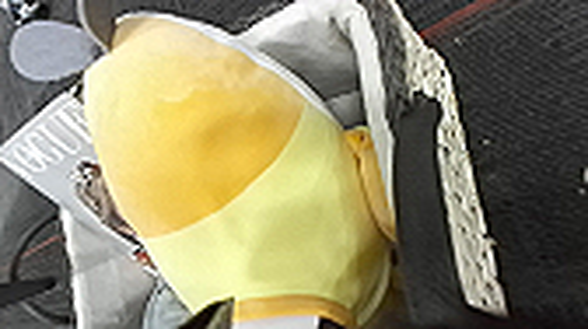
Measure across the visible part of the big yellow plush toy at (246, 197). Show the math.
Real span ≈ 20.8 cm
Endpoints: (86, 83), (379, 292)
Span in pixels = √((379 − 86)² + (292 − 83)²) = 360 px
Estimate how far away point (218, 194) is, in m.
0.15
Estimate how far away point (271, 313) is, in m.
0.16
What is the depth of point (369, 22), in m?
0.14
